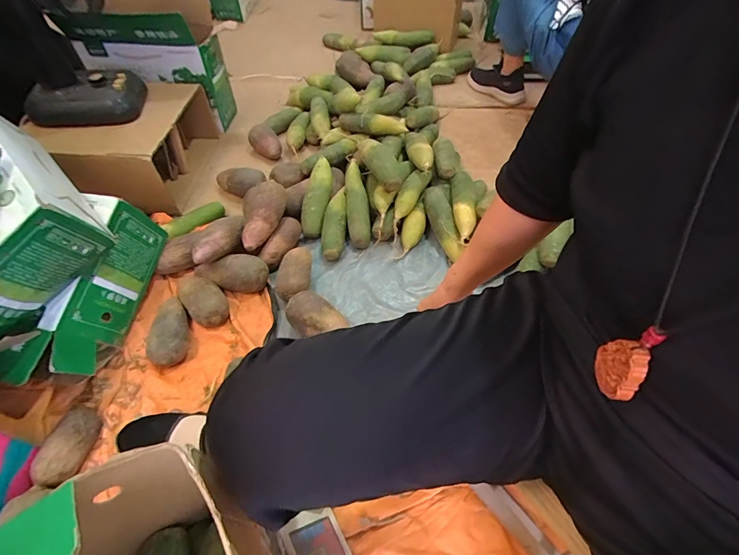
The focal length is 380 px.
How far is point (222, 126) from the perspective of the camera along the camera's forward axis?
1250mm

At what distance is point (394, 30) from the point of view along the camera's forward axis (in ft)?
4.91

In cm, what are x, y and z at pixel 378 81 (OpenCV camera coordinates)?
(2.9, -64.3, 124.2)

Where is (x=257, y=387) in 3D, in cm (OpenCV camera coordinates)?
(-7.4, 7.3, 25.2)

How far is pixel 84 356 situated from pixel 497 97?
1410 mm

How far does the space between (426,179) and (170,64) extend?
0.80m

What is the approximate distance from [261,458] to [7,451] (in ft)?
1.85

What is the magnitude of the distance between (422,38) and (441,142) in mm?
816

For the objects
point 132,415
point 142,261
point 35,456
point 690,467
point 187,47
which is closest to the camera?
point 690,467

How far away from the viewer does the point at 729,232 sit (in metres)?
0.17

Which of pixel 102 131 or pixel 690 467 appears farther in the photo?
pixel 102 131

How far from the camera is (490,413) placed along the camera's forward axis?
0.951 feet

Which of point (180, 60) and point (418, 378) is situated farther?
point (180, 60)

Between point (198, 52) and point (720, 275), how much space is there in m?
1.25

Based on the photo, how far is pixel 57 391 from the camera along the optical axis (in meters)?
0.68

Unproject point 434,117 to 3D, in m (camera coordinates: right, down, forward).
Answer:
(0.215, -0.528, 1.255)

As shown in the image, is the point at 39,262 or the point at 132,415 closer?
the point at 39,262

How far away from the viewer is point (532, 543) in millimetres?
525

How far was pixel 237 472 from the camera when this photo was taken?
23.7 cm

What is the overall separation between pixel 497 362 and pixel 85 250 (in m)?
0.67

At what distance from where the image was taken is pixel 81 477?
0.914ft

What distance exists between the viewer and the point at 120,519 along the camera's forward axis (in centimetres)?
33.9

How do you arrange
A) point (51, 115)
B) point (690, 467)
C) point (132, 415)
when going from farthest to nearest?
1. point (51, 115)
2. point (132, 415)
3. point (690, 467)
